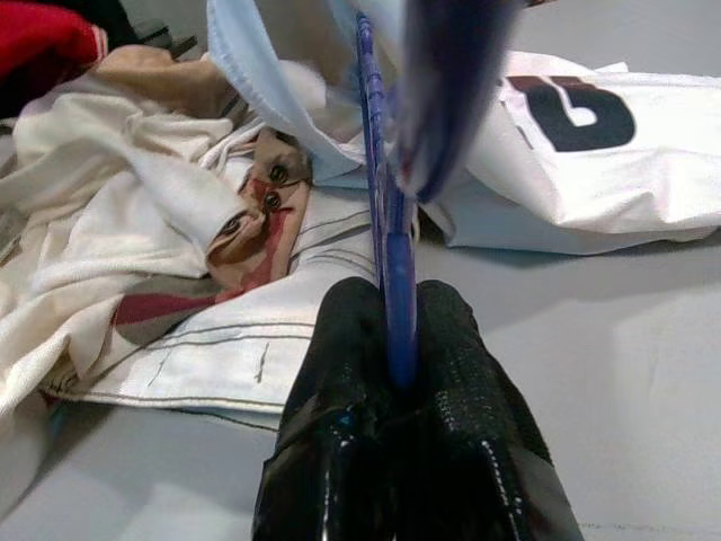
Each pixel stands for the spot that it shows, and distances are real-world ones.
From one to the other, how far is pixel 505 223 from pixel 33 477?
230mm

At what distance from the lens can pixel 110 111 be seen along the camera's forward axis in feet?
0.997

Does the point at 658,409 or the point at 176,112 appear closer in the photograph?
the point at 658,409

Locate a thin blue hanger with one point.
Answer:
(388, 253)

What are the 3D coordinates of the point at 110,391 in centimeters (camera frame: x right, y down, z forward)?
(-11.7, 6.0, 21.1)

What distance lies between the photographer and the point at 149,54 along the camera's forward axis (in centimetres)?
34.0

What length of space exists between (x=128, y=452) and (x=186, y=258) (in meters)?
0.112

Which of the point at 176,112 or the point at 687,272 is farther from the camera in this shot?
the point at 176,112

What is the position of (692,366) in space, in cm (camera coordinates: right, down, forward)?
(11.7, 3.6, 15.8)

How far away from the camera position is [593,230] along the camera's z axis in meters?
0.204

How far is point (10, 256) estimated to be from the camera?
0.268 metres

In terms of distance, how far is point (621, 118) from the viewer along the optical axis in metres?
0.243

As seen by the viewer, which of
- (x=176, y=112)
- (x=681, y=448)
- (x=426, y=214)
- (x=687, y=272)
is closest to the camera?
(x=681, y=448)

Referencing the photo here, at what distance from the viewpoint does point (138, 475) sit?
0.554 ft

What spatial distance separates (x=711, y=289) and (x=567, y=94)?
0.136m

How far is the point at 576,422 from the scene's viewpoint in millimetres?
152

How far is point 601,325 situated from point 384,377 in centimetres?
14.5

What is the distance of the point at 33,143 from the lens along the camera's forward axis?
0.280 meters
